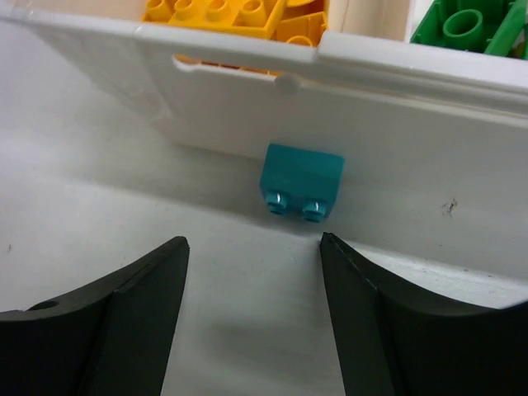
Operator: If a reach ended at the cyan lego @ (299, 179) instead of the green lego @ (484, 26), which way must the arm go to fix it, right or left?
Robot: Right
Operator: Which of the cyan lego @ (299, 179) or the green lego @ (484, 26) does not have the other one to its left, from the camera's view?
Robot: The cyan lego
